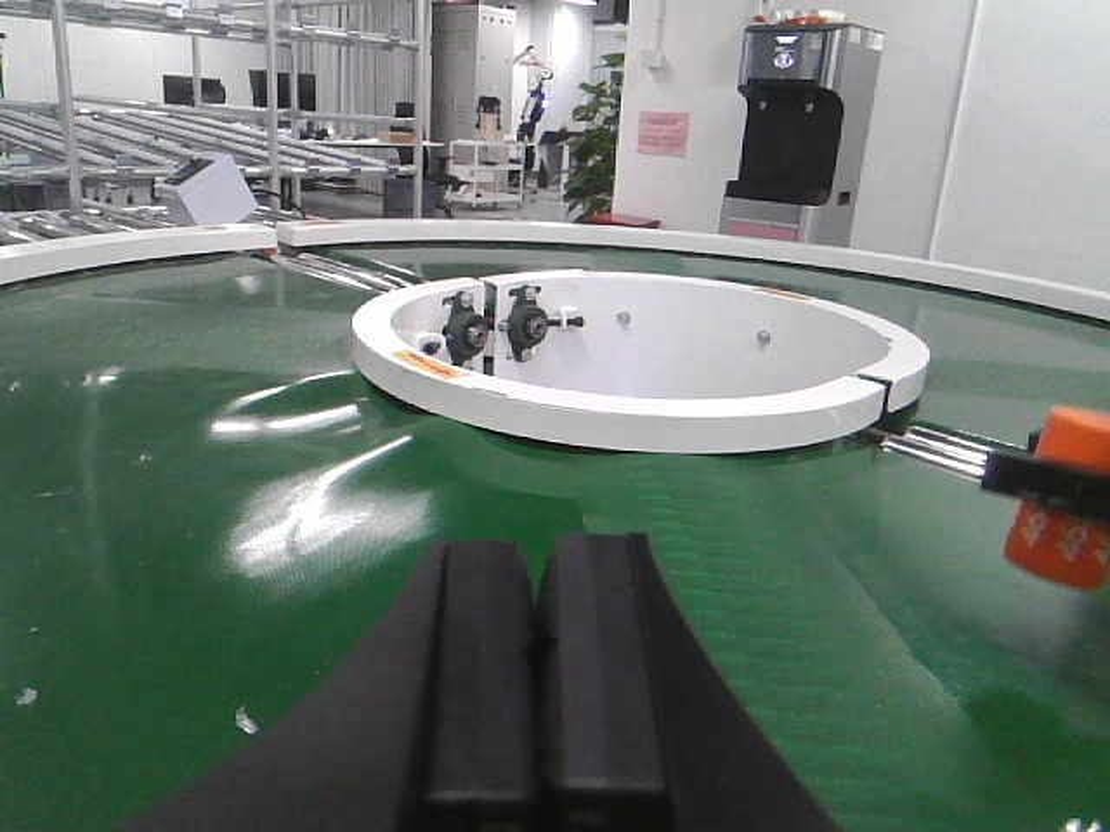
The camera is two hundred forty-six millimetres above the table.
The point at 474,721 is one hundred eighty-six millimetres above the table.
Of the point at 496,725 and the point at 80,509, the point at 80,509 is lower.
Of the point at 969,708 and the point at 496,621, the point at 496,621 is higher.
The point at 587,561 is one hundred ninety-one millimetres above the table.
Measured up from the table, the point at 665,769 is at one hundred eighty-nine millimetres.
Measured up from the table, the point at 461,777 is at one hundred eighty-five millimetres.
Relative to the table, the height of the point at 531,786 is one hundred eighty-six millimetres.
